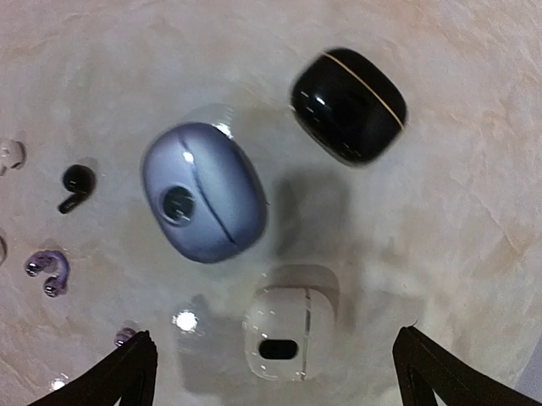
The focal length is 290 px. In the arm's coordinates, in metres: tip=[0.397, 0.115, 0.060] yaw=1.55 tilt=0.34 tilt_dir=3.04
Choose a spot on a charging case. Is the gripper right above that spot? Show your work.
Charging case: at (290, 320)
Where the gripper would land: (272, 308)
Gap right in the picture ≈ 0.008 m
Gap up in the picture ≈ -0.005 m
Picture right, in the arm's axes = (cos(yaw), sin(yaw)) = (cos(1.55), sin(1.55)) = (0.021, 1.000)
Picture up, in the arm's axes = (-sin(yaw), cos(yaw)) = (-1.000, 0.021)
Move = gap right * picture right + gap up * picture up = 0.008 * (0.021, 1.000) + (-0.005) * (-1.000, 0.021) = (0.005, 0.008) m
Target = tip + move = (0.397, 0.115) + (0.005, 0.008) = (0.402, 0.123) m
Distance to move = sqrt(0.005^2 + 0.008^2) = 0.009 m
Lined up (within 0.02 m)? 0.009 < 0.02, so yes
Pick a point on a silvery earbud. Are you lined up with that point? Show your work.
Silvery earbud: at (46, 261)
Where the gripper would land: (272, 308)
Gap right in the picture ≈ -0.133 m
Gap up in the picture ≈ 0.017 m
Picture right, in the arm's axes = (cos(yaw), sin(yaw)) = (cos(1.55), sin(1.55)) = (0.021, 1.000)
Picture up, in the arm's axes = (-sin(yaw), cos(yaw)) = (-1.000, 0.021)
Move = gap right * picture right + gap up * picture up = -0.133 * (0.021, 1.000) + 0.017 * (-1.000, 0.021) = (-0.020, -0.133) m
Target = tip + move = (0.397, 0.115) + (-0.020, -0.133) = (0.377, -0.018) m
Distance to move = sqrt((-0.020)^2 + (-0.133)^2) = 0.134 m
Lined up (within 0.02 m)? 0.134 >= 0.02, so no
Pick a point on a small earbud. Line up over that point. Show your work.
Small earbud: at (80, 178)
Where the gripper would land: (272, 308)
Gap right in the picture ≈ -0.099 m
Gap up in the picture ≈ 0.064 m
Picture right, in the arm's axes = (cos(yaw), sin(yaw)) = (cos(1.55), sin(1.55)) = (0.021, 1.000)
Picture up, in the arm's axes = (-sin(yaw), cos(yaw)) = (-1.000, 0.021)
Move = gap right * picture right + gap up * picture up = -0.099 * (0.021, 1.000) + 0.064 * (-1.000, 0.021) = (-0.066, -0.098) m
Target = tip + move = (0.397, 0.115) + (-0.066, -0.098) = (0.331, 0.017) m
Distance to move = sqrt((-0.066)^2 + (-0.098)^2) = 0.118 m
Lined up before moving (within 0.02 m)? 0.118 >= 0.02, so no
